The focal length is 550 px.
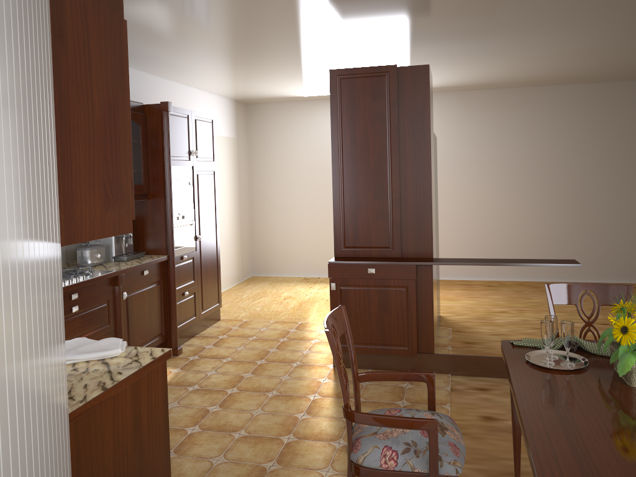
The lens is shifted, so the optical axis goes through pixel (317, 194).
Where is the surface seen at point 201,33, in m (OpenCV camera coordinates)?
(-0.82, -1.14, 3.89)

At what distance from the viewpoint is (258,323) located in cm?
531

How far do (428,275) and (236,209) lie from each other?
399cm

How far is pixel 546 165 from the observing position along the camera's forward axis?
6886 mm

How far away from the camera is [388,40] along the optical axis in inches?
167

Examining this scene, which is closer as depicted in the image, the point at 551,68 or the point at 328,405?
the point at 328,405

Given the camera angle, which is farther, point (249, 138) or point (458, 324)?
point (249, 138)

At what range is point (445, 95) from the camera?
7144 mm

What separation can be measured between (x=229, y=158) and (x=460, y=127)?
303 cm

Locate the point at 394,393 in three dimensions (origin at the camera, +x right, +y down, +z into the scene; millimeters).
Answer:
(495, 1284, 3543)

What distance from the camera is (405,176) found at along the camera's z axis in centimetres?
399

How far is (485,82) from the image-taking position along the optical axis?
6.47 meters

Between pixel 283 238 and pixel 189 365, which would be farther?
pixel 283 238

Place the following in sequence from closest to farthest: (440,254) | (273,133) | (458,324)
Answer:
(458,324) → (440,254) → (273,133)

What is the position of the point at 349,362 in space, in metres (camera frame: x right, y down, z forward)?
(0.23, 1.23, 4.02)

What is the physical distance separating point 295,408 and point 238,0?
2.46 metres

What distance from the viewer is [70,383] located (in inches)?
66.1

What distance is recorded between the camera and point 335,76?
4.06 metres

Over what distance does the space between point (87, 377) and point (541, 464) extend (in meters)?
1.32

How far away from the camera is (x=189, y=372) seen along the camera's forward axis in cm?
403

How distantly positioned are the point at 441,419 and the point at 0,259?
1.54 metres

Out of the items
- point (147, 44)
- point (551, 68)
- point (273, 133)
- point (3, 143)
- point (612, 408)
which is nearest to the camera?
point (3, 143)

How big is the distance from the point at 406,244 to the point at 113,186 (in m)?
2.66
